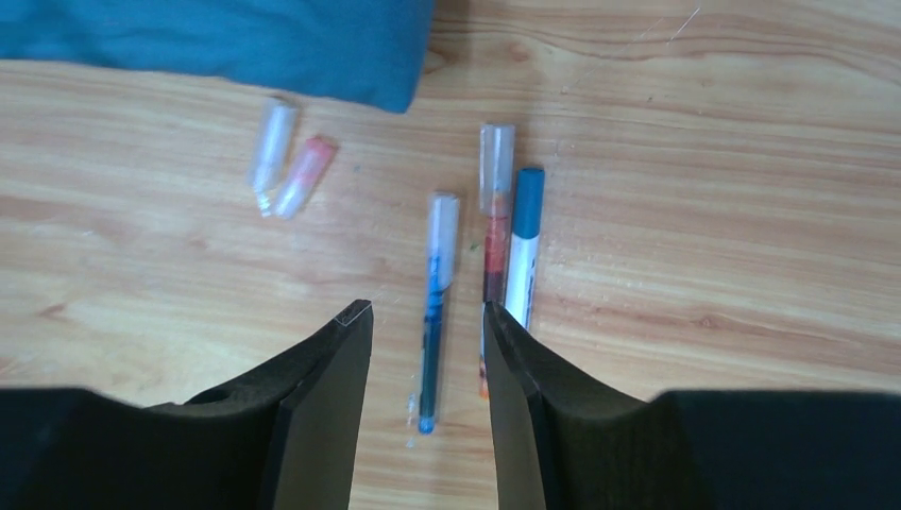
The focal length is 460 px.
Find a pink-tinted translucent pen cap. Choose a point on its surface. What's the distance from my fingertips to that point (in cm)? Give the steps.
Where the fingertips would meet: at (428, 312), depth: about 14.9 cm
Pink-tinted translucent pen cap: at (317, 153), depth: about 20.9 cm
Forward = object depth - fingertip depth = 20.9 - 14.9 = 6.0 cm
Right of the fingertips: about -5.3 cm
Down from the fingertips: about -6.5 cm
Distance = sqrt(forward^2 + right^2 + down^2) = sqrt(6.0^2 + (-5.3)^2 + (-6.5)^2) = 10.3 cm
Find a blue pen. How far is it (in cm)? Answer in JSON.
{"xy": [442, 201], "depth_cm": 21.4}
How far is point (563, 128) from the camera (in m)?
0.197
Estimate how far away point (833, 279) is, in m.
0.213
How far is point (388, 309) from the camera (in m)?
0.242
